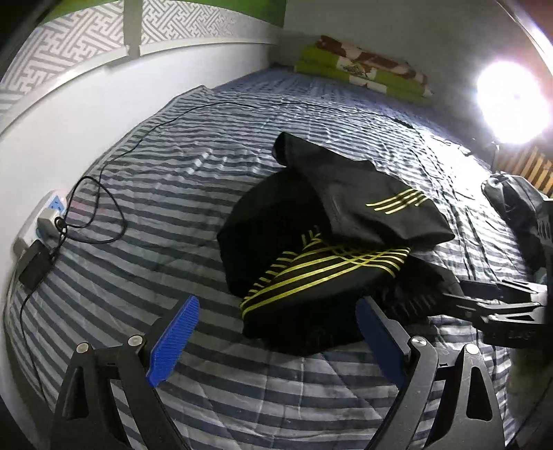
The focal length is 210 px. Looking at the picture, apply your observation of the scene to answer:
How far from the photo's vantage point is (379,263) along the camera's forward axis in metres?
0.166

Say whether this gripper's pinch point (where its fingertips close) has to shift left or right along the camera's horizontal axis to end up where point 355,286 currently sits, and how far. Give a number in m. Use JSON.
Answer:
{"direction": "right", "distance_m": 0.061}

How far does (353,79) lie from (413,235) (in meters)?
1.254

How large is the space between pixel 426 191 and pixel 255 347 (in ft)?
1.217

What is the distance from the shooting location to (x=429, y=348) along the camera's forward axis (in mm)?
59

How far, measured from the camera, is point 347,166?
235mm

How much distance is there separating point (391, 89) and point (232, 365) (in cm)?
144.9

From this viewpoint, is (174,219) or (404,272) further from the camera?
(174,219)

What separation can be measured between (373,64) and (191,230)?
1.354 meters

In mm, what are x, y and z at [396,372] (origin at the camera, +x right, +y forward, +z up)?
(46, 60, -53)

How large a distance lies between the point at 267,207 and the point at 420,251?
0.663ft

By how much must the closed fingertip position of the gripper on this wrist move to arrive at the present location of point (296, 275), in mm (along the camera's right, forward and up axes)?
(15, 32, 4)

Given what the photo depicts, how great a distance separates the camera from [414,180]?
0.332 metres

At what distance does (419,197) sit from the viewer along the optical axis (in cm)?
22.0

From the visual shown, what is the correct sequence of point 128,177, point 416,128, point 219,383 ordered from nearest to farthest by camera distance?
point 219,383 < point 128,177 < point 416,128

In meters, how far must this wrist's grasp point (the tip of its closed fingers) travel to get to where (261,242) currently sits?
0.069

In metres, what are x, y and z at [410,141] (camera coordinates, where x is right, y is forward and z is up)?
(0.360, 0.455, 0.255)

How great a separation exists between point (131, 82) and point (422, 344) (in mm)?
616

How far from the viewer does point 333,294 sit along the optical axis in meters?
0.152

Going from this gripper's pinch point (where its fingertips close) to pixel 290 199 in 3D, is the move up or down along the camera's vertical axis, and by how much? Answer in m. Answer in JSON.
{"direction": "up", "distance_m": 0.068}

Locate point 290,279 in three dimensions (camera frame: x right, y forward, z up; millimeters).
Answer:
(10, 160, -33)

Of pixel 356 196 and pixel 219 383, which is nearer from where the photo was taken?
pixel 219 383

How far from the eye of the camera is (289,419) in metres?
0.122

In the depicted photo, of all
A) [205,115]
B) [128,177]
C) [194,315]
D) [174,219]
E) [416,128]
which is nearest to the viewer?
[194,315]

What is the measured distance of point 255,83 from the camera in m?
0.730

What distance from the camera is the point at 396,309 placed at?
0.575ft

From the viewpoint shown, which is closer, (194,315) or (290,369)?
(194,315)
